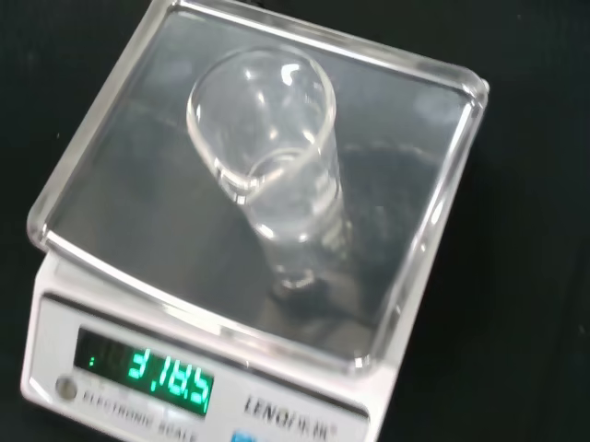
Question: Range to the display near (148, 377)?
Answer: 28.7 centimeters

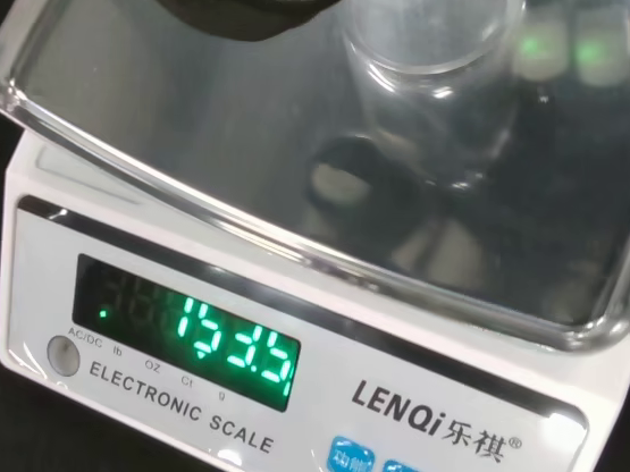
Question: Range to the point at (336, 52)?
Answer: 18.9 centimeters

